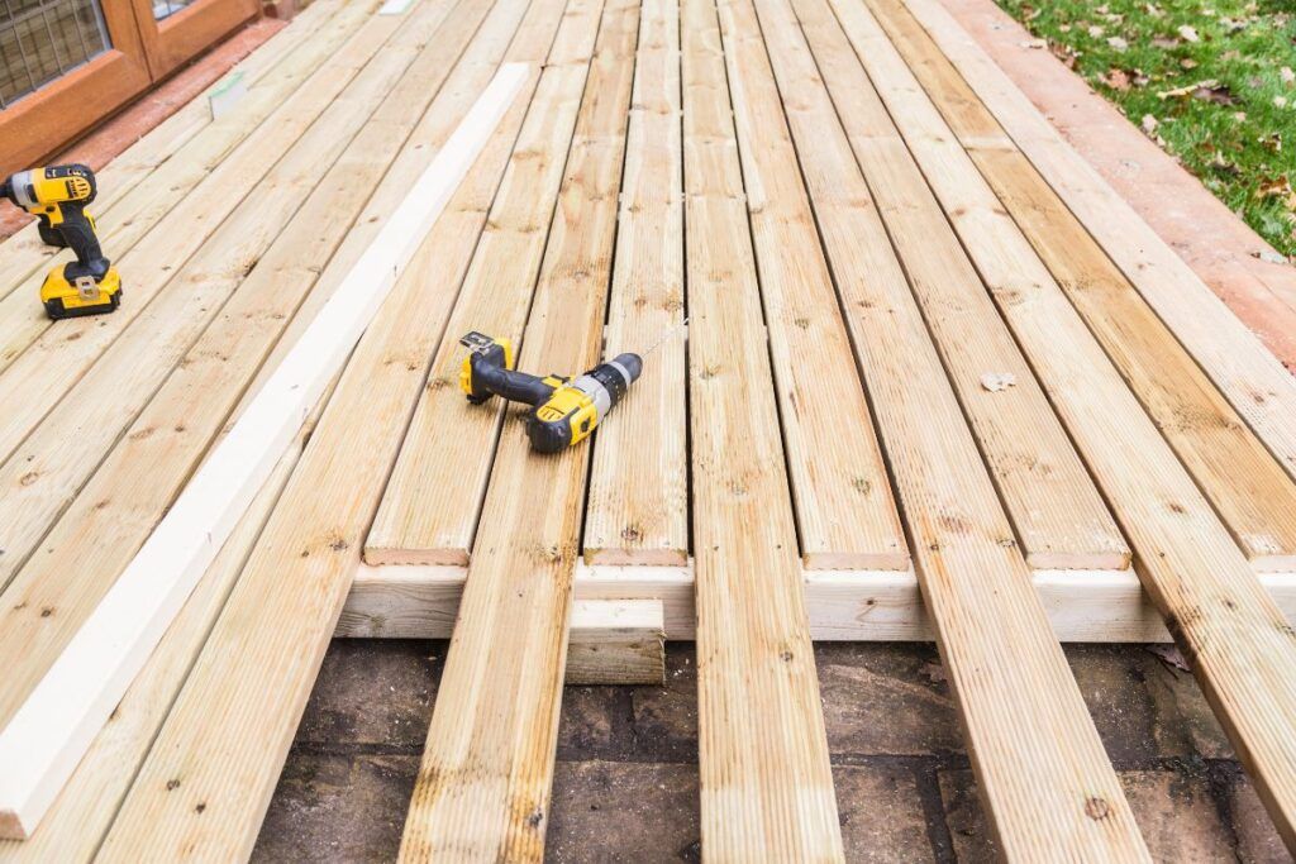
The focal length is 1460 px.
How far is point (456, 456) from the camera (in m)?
1.683
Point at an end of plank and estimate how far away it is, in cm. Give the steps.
Pixel: (858, 559)
Edge pixels: (801, 561), (911, 561)
Size in pixels = 911 - 801 = 110 px
Real size: about 11.7 cm
Distance = focal length * real size / size in pixels = 1460 * 11.7 / 110 = 155.3 cm
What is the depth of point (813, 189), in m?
2.317
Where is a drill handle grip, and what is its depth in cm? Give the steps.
Pixel: (505, 382)
Edge pixels: (472, 372), (552, 394)
Size in pixels = sqrt((552 - 472)^2 + (394 - 372)^2) = 83 px
Real size: about 9.7 cm
Distance = focal length * real size / size in pixels = 1460 * 9.7 / 83 = 170.6 cm
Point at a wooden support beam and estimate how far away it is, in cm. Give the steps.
Pixel: (616, 643)
Edge pixels: (568, 647), (665, 639)
Size in pixels = sqrt((665 - 568)^2 + (647 - 639)^2) = 97 px
Real size: about 10.2 cm
Distance = focal length * real size / size in pixels = 1460 * 10.2 / 97 = 153.5 cm
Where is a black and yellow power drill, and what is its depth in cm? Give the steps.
Pixel: (547, 391)
Edge pixels: (460, 373), (614, 404)
Size in pixels = sqrt((614 - 460)^2 + (404 - 373)^2) = 157 px
Real size: about 18.4 cm
Distance = focal length * real size / size in pixels = 1460 * 18.4 / 157 = 171.1 cm
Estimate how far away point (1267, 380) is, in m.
1.813
